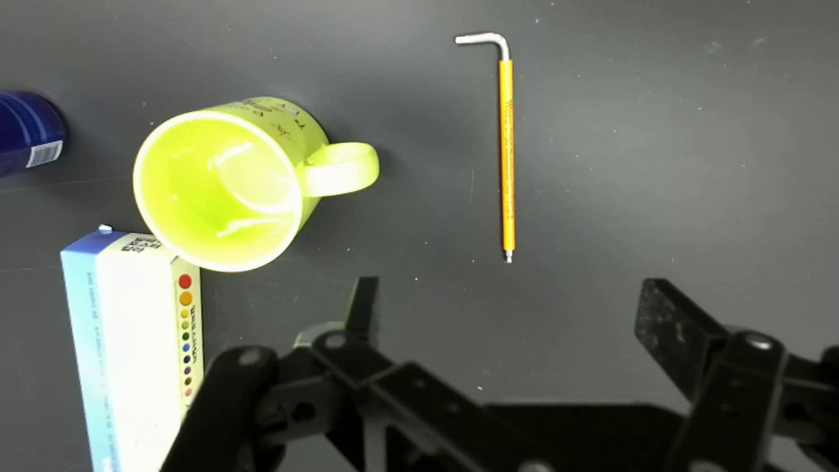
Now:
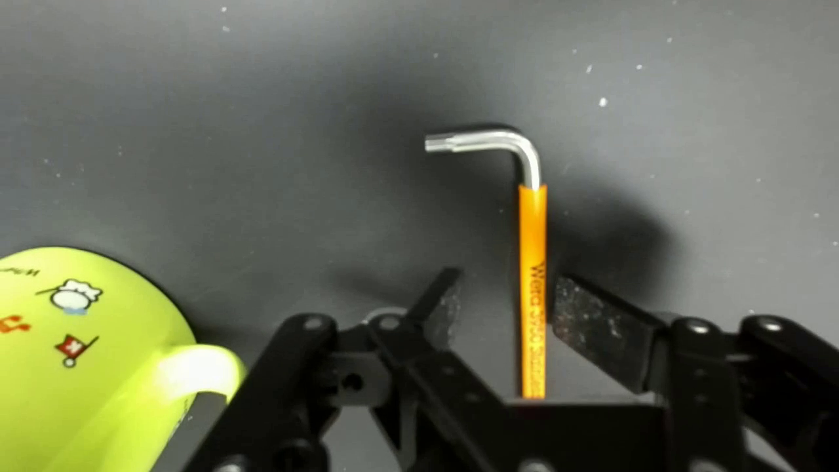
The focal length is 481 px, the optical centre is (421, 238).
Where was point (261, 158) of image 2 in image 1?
[376, 47]
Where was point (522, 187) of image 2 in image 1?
[500, 61]
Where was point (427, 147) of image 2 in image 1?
[457, 41]
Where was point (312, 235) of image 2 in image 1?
[397, 89]
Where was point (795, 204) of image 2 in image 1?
[630, 72]
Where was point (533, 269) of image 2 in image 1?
[507, 103]
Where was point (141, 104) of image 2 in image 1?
[321, 19]
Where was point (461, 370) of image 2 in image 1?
on the gripper
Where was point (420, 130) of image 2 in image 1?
[453, 32]
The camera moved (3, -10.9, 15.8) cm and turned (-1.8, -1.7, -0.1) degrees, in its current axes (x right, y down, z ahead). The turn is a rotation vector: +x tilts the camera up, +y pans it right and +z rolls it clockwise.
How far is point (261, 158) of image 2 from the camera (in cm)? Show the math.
Same point in image 1: (376, 47)
Lens distortion: small
With the camera's turn undone = (376, 47) rotated by (1.8, 1.7, 0.1) degrees = (390, 30)
Shift in x = 390 − 261 = 129 px
Pixels from centre = 390 − 421 = -31 px
Depth = (focal length × move right − pixels from centre × move ahead) / shift = (481 × 3 − (-31) × 15.8) / 129 = (1443 − (-489.8)) / 129 = 1932.8 / 129 = 15.0 cm
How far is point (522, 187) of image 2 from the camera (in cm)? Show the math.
Same point in image 1: (500, 61)
Lens distortion: small
With the camera's turn undone = (500, 61) rotated by (1.8, 1.7, 0.1) degrees = (516, 43)
Shift in y = 43 − 187 = -144 px
Pixels from centre = 43 − 238 = -195 px
Depth = (focal length × move down − pixels from centre × move ahead) / shift = (481 × (-10.9) − (-195) × 15.8) / (-144) = (-5242.9 − (-3081)) / (-144) = -2161.9 / (-144) = 15.0 cm
